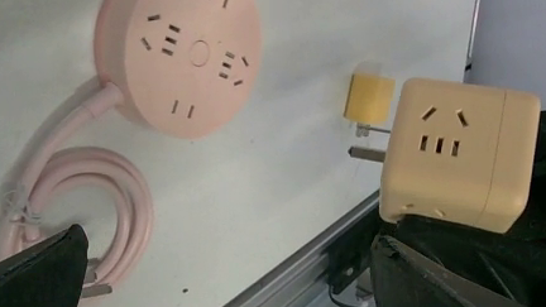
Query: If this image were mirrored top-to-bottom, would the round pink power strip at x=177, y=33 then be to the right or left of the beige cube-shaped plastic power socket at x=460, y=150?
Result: left
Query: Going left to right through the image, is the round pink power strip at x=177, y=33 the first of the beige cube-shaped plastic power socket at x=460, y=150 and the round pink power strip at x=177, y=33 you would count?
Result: yes
